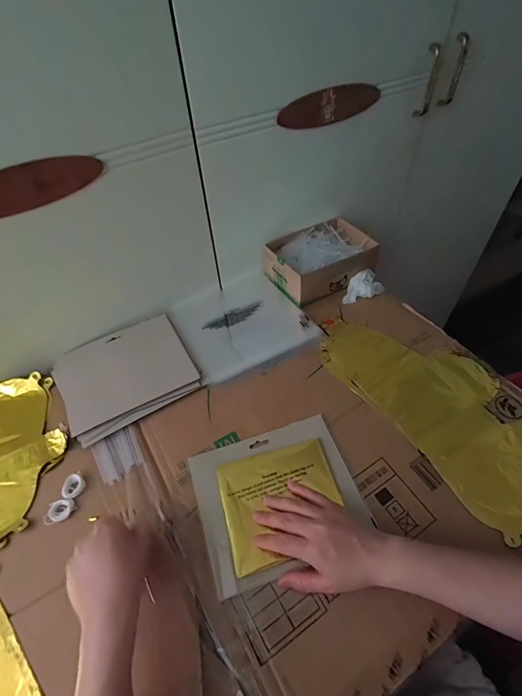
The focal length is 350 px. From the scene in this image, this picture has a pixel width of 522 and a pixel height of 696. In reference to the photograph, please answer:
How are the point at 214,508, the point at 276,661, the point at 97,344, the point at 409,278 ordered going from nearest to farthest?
the point at 276,661 < the point at 214,508 < the point at 97,344 < the point at 409,278

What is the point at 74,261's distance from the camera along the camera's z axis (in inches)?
25.88

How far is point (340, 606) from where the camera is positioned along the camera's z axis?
37.2cm

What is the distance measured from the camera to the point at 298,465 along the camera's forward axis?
45.7 centimetres

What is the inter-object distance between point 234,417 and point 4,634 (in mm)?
335

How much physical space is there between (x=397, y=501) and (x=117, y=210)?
658 mm

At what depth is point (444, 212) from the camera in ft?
3.299

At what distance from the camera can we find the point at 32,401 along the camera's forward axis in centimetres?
55.3

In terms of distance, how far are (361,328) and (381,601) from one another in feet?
1.276

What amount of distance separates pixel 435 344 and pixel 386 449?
0.217 metres

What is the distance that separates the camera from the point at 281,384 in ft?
1.795

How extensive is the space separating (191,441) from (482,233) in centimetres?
100.9

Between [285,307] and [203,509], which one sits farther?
[285,307]

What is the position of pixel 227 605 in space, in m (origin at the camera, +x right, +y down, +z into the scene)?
(-0.036, 0.274, 0.375)

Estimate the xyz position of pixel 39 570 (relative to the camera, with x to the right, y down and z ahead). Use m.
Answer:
(-0.250, 0.251, 0.397)

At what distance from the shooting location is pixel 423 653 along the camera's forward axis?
35.0 cm

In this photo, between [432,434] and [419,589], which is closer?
[419,589]

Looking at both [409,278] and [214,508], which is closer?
[214,508]

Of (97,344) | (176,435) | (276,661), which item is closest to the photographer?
(276,661)

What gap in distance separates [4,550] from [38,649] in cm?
11.5

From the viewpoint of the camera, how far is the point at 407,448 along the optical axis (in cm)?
47.4

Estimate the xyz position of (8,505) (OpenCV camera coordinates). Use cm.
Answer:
(-31.7, 19.7, 44.2)

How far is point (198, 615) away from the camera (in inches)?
14.63
